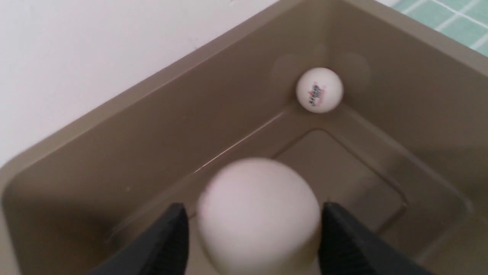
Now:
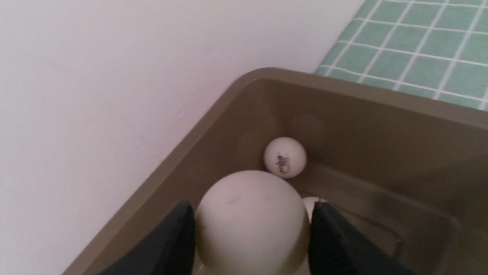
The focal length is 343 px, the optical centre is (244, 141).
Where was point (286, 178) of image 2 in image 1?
[313, 113]
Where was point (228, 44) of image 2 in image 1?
out of view
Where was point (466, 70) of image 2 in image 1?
out of view
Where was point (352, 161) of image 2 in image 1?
[388, 115]
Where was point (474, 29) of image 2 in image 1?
out of view
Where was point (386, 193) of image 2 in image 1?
[409, 157]
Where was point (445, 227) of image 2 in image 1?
[455, 206]
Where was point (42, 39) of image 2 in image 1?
out of view
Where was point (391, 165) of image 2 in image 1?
[428, 130]
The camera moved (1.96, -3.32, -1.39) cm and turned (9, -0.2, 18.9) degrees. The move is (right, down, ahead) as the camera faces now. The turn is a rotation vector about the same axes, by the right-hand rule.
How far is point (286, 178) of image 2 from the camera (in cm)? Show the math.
In image 1: (313, 113)
Lens distortion: small
Corrected for the turn = (313, 113) rotated by (-9, 0.2, -18.9) degrees = (310, 145)
Shift in y = 145 - 178 = -33 px
Pixels from centre = 145 - 141 = 4 px
Depth = (focal length * move down - pixels from centre * move ahead) / shift = (343 * (-3.32) - 4 * (-1.39)) / (-33) = (-1138.76 - (-5.56)) / (-33) = -1133.2 / (-33) = 34.3 cm
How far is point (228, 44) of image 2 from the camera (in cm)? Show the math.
In image 1: out of view, so can't triangulate
Estimated depth: about 30.9 cm
